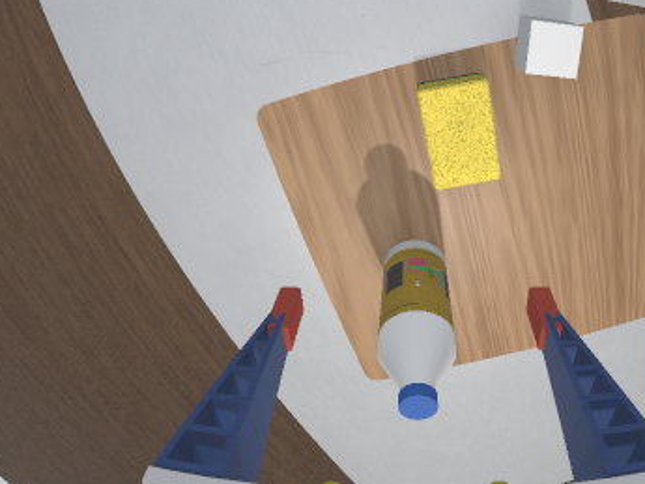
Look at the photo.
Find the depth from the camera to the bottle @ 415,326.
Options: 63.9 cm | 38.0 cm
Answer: 38.0 cm
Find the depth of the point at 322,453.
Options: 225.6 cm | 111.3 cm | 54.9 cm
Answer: 225.6 cm
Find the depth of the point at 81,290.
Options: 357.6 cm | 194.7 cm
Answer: 194.7 cm
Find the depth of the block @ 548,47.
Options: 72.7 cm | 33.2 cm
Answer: 33.2 cm
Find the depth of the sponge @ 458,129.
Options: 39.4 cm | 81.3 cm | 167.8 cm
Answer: 39.4 cm
